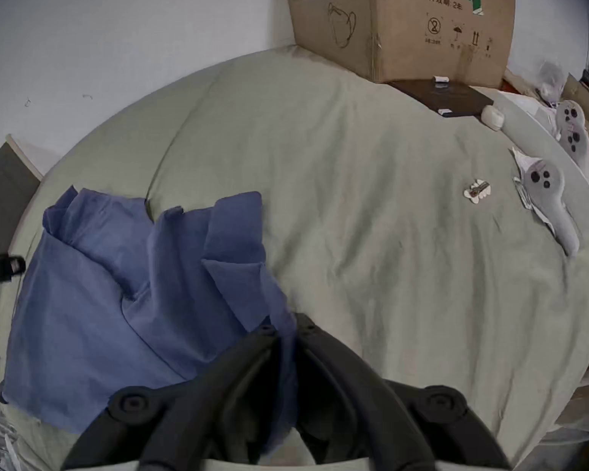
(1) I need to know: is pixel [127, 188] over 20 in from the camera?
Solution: no
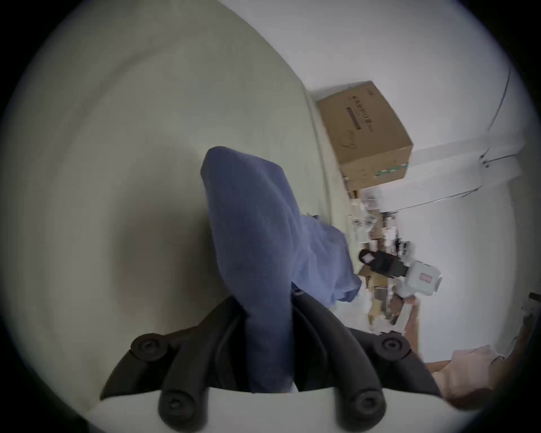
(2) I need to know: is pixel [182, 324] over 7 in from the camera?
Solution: no
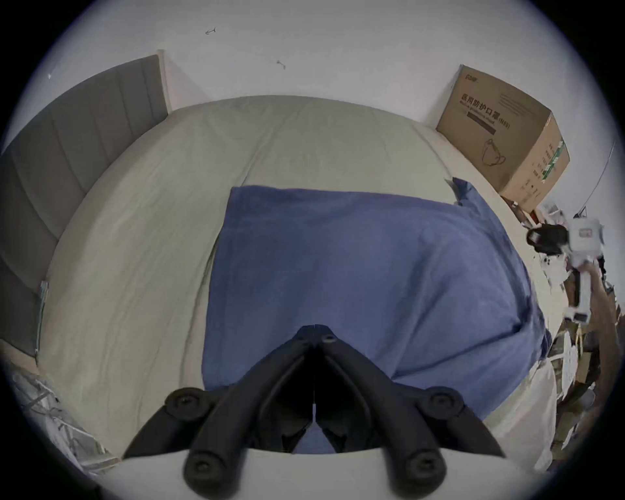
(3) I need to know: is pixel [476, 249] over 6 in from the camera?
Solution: yes
